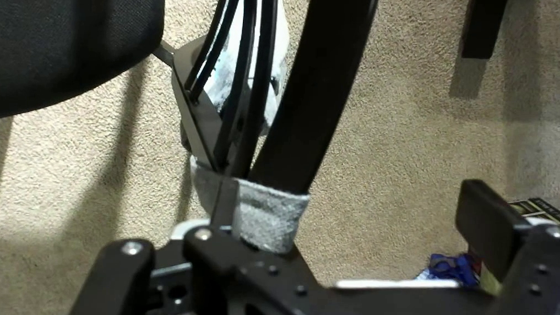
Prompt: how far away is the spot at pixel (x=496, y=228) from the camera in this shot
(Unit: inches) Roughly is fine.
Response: 5 inches.

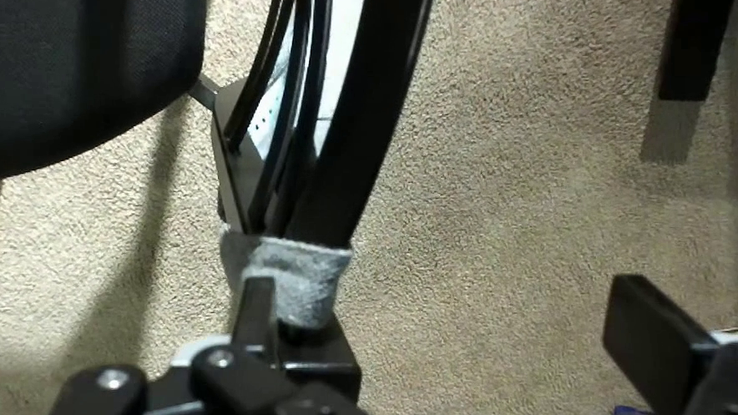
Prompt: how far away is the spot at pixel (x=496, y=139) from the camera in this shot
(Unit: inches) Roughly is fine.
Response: 43 inches.

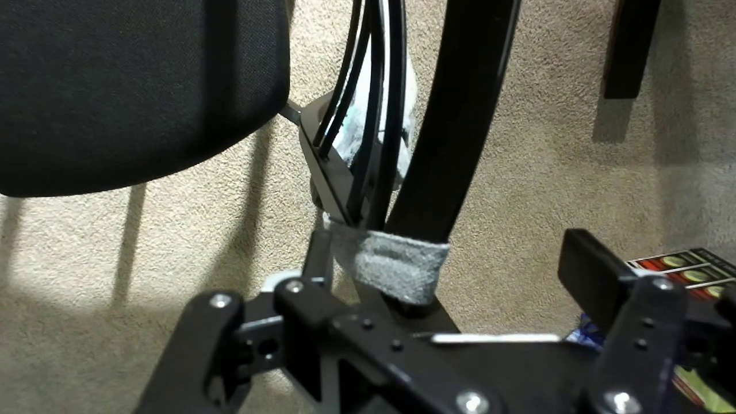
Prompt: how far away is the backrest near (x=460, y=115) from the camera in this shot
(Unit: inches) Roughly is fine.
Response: 6 inches.

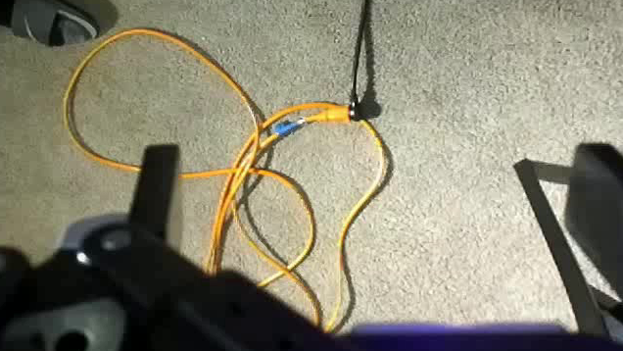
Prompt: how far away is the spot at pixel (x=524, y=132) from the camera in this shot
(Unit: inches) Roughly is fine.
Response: 50 inches.

